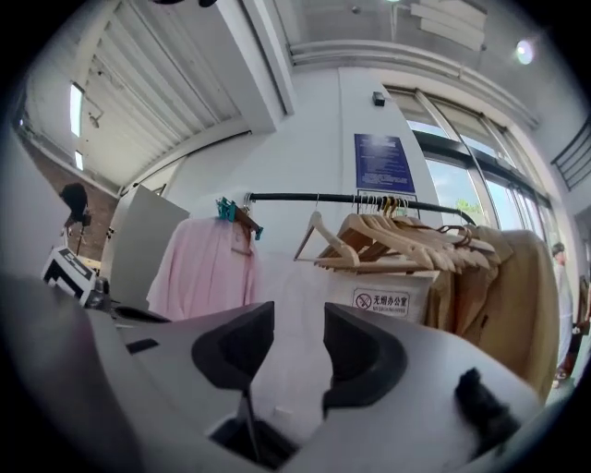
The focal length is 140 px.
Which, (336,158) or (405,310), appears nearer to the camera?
(405,310)

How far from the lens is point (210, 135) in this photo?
1286 millimetres

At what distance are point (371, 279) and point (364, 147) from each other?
0.746 m

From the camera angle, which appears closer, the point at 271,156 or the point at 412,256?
the point at 412,256

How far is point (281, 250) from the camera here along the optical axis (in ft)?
2.193

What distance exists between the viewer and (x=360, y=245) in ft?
1.417

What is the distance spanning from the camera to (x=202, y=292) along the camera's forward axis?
0.285 meters

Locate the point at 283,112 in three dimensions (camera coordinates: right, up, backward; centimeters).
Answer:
(-13.1, 118.0, -108.1)

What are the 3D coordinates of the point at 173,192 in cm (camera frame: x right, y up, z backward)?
(-141.1, 48.6, -125.1)

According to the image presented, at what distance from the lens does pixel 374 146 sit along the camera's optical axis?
69.9 centimetres

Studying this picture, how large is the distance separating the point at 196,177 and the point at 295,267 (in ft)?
4.399

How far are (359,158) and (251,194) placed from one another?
0.629 metres

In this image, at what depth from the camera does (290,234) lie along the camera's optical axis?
2.241 ft

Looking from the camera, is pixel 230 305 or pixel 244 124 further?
pixel 244 124

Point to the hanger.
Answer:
(322, 242)

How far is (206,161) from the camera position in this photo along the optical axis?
1.215m

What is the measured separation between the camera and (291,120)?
1048 millimetres

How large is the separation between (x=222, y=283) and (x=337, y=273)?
0.444 metres
